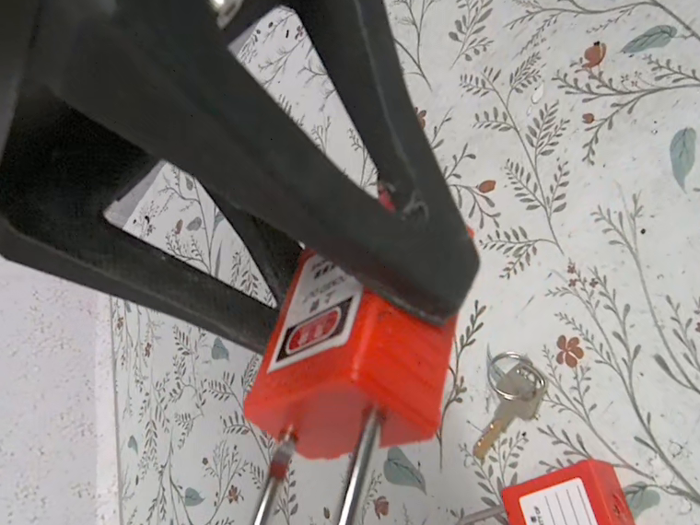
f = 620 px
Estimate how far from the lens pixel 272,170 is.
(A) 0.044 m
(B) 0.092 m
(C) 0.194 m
(B) 0.092 m
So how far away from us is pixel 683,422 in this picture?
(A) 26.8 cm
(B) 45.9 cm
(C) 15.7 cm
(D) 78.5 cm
(A) 26.8 cm
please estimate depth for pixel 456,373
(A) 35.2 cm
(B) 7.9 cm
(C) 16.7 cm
(A) 35.2 cm
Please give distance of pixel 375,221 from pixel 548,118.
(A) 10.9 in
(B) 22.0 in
(A) 10.9 in
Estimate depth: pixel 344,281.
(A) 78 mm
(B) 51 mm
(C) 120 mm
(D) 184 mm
(C) 120 mm
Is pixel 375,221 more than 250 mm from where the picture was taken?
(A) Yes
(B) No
(B) No
